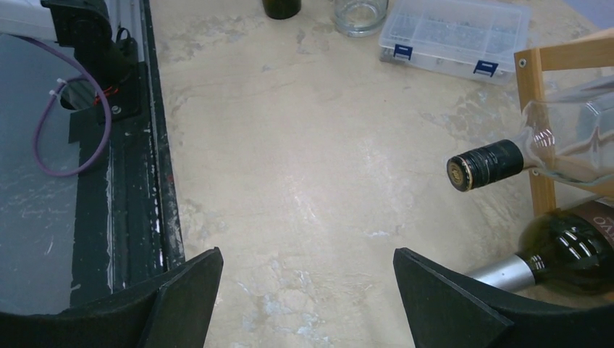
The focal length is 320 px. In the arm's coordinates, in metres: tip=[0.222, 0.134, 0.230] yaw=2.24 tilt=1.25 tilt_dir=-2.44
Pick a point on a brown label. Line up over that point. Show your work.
Brown label: pixel (595, 210)
Going straight down, the gripper lands at: (329, 312)
Error right in the image ≈ 0.225 m
Error up in the image ≈ 0.058 m
Image right, in the arm's axes = (cos(yaw), sin(yaw)) = (cos(2.24), sin(2.24)) = (-0.620, 0.784)
Image up, in the arm's axes = (-sin(yaw), cos(yaw)) = (-0.784, -0.620)
Move = error right × image right + error up × image up = 0.225 × (-0.620, 0.784) + 0.058 × (-0.784, -0.620) = (-0.185, 0.140) m
New position = tip + move = (0.222, 0.134) + (-0.185, 0.140) = (0.037, 0.274) m
Length of the move = √((-0.185)² + 0.140²) = 0.232 m
Lined up already (within 0.02 m)? 0.232 ≥ 0.02, so no
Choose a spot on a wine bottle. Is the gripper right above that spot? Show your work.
Wine bottle: pixel (563, 259)
Going straight down, the gripper lands at: (329, 312)
Error right in the image ≈ 0.194 m
Error up in the image ≈ 0.023 m
Image right, in the arm's axes = (cos(yaw), sin(yaw)) = (cos(2.24), sin(2.24)) = (-0.620, 0.784)
Image up, in the arm's axes = (-sin(yaw), cos(yaw)) = (-0.784, -0.620)
Move = error right × image right + error up × image up = 0.194 × (-0.620, 0.784) + 0.023 × (-0.784, -0.620) = (-0.138, 0.138) m
New position = tip + move = (0.222, 0.134) + (-0.138, 0.138) = (0.084, 0.272) m
Length of the move = √((-0.138)² + 0.138²) = 0.195 m
Lined up (within 0.02 m)? 0.195 ≥ 0.02, so no
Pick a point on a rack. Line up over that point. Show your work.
Rack: pixel (587, 52)
Going straight down, the gripper lands at: (329, 312)
Error right in the image ≈ 0.205 m
Error up in the image ≈ 0.150 m
Image right, in the arm's axes = (cos(yaw), sin(yaw)) = (cos(2.24), sin(2.24)) = (-0.620, 0.784)
Image up, in the arm's axes = (-sin(yaw), cos(yaw)) = (-0.784, -0.620)
Move = error right × image right + error up × image up = 0.205 × (-0.620, 0.784) + 0.150 × (-0.784, -0.620) = (-0.245, 0.068) m
New position = tip + move = (0.222, 0.134) + (-0.245, 0.068) = (-0.023, 0.202) m
Length of the move = √((-0.245)² + 0.068²) = 0.254 m
Lined up already (within 0.02 m)? 0.254 ≥ 0.02, so no
